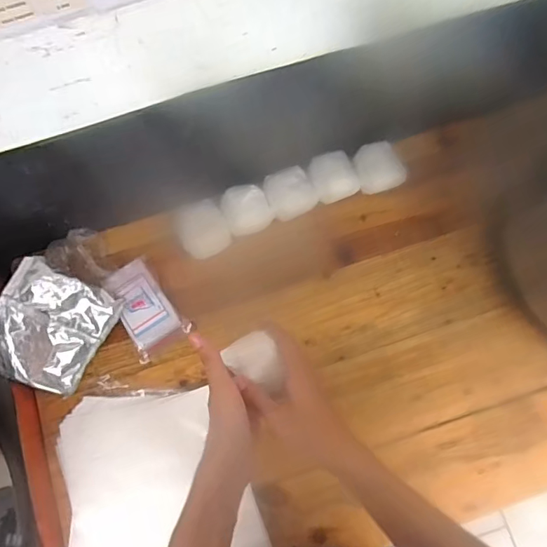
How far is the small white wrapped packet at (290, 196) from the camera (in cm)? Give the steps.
Endpoints: (280, 171), (300, 215)
Real size ≈ 7.8 cm
Apparent size = √((300 - 280)² + (215 - 171)²) = 48 px
Focal length ≈ 470 px
Depth = focal length × real size / apparent size = 470 × 7.8 / 48 = 76.4 cm
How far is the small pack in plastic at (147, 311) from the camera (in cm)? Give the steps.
Endpoints: (113, 272), (163, 341)
Real size ≈ 13.3 cm
Apparent size = √((163 - 113)² + (341 - 272)²) = 85 px
Depth = focal length × real size / apparent size = 470 × 13.3 / 85 = 73.5 cm
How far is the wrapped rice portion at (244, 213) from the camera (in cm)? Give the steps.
Endpoints: (235, 186), (256, 232)
Real size ≈ 8.2 cm
Apparent size = √((256 - 235)² + (232 - 186)²) = 51 px
Depth = focal length × real size / apparent size = 470 × 8.2 / 51 = 75.6 cm
